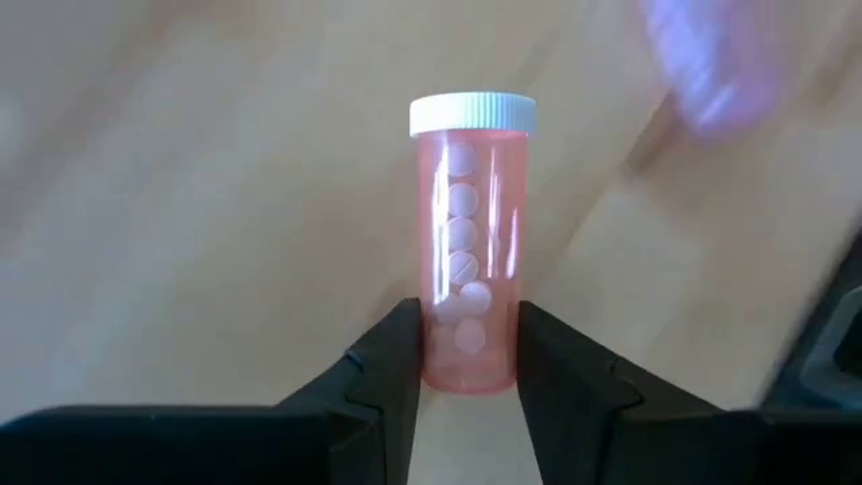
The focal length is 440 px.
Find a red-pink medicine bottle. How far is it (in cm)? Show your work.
Location: (472, 127)
Endpoints: (472, 93), (472, 392)
Span in the image = 392 − 93 = 299 px
Real span ≈ 6.5 cm
Depth = focal length × real span ÷ span in the image = 440 × 6.5 ÷ 299 = 9.6 cm
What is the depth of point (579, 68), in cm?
13.7
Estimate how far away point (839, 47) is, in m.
0.161
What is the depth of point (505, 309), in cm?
9.8
